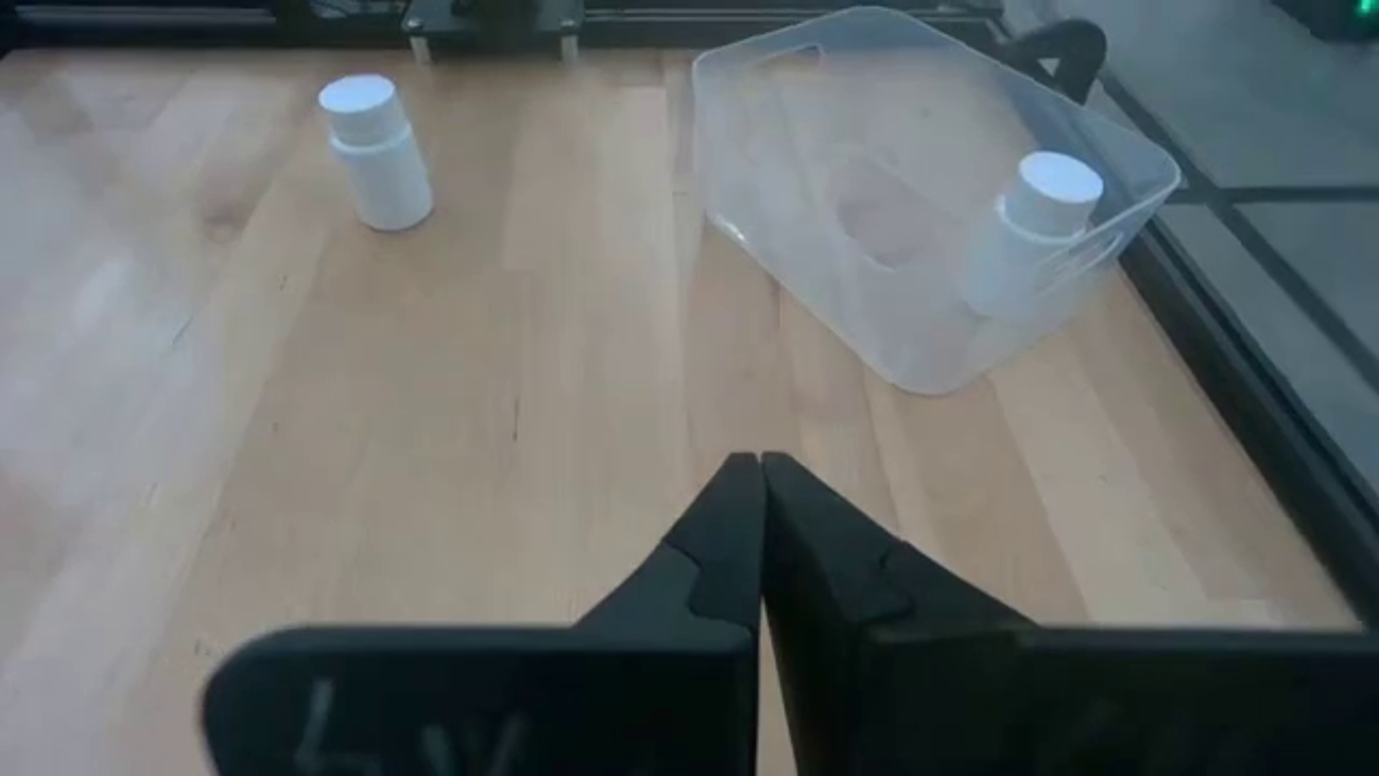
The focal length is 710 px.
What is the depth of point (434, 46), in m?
0.511
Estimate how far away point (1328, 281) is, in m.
1.697
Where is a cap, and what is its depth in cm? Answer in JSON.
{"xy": [360, 104], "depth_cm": 33.5}
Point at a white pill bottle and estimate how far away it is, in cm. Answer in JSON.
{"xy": [375, 149], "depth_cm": 34.8}
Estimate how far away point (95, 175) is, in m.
0.415
